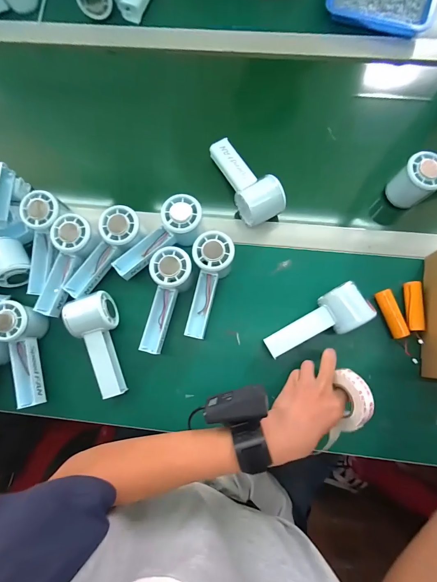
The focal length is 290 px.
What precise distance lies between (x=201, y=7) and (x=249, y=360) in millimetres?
649

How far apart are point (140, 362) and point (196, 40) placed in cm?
59.7

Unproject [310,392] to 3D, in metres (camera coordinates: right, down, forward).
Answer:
(0.112, 0.125, 0.339)

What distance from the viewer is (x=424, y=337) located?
1.331ft

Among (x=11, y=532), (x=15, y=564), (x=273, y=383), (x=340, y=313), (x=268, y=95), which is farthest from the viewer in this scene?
(x=268, y=95)

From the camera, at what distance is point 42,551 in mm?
203

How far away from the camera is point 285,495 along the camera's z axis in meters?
0.426

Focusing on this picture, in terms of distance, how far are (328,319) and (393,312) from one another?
9.8cm

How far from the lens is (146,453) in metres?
0.300

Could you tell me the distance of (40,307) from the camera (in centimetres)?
42.7

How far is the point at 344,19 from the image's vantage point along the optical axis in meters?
0.533

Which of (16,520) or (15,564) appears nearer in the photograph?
(15,564)

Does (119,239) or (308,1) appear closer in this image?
(119,239)

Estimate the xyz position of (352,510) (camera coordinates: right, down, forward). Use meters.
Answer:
(0.403, 0.666, 0.812)

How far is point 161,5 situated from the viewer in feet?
1.912

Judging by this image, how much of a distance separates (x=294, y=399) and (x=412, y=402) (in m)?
0.207

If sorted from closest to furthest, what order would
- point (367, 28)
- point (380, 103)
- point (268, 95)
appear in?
point (367, 28) → point (380, 103) → point (268, 95)

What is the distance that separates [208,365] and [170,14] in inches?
25.31

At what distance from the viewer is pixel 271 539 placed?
0.318m

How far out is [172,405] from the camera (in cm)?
42.0

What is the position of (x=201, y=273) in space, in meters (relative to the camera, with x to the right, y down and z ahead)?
(-0.024, -0.022, 0.418)

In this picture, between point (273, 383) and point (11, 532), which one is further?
point (273, 383)

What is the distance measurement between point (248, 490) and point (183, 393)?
16.9 centimetres
